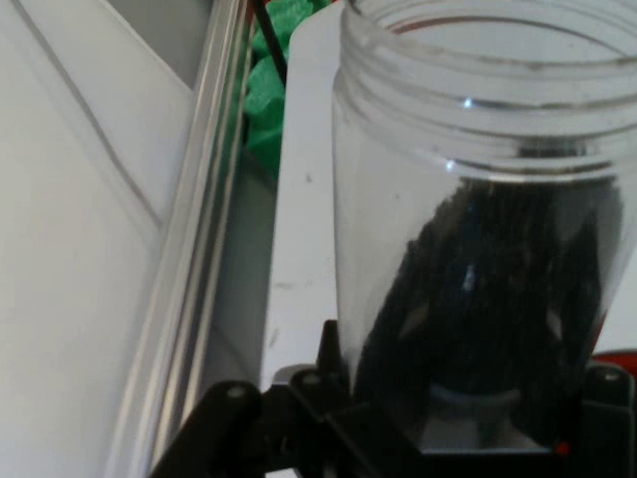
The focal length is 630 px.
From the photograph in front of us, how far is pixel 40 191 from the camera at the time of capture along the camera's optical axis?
66.4cm

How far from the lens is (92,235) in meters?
0.705

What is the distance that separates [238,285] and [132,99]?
287 millimetres

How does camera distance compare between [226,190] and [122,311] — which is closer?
[122,311]

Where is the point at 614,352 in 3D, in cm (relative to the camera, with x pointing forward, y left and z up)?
(34.5, -16.1, -6.1)

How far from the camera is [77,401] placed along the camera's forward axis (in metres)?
0.620

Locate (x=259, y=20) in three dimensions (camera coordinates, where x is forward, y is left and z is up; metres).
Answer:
(0.841, 0.078, 0.292)

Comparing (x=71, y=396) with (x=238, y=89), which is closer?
(x=71, y=396)

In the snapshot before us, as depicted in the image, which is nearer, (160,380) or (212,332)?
(160,380)

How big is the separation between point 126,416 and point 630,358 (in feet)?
1.551

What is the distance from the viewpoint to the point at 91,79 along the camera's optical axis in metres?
0.783

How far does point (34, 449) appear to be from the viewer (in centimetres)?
56.6

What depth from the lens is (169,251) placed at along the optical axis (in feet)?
2.425

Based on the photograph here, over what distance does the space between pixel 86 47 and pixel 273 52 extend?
0.240 m

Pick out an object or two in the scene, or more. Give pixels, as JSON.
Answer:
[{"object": "jar", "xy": [483, 230]}]

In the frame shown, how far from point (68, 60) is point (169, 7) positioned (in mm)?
282

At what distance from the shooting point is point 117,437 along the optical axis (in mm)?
616

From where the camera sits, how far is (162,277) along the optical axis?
0.717 meters
